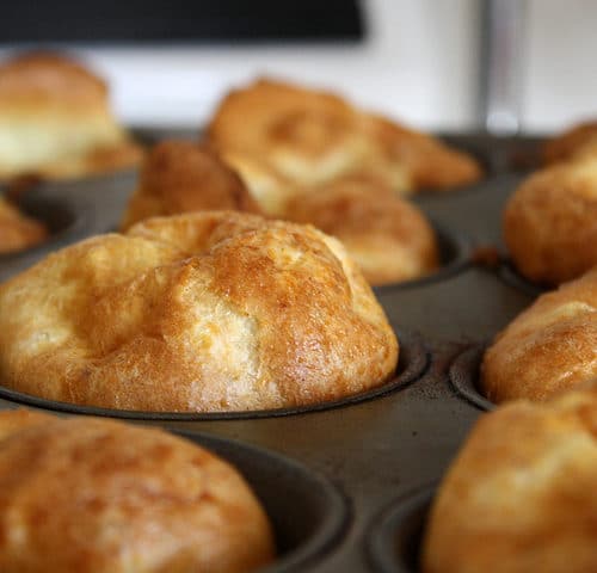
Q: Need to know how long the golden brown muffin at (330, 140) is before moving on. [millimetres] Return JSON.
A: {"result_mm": 83}
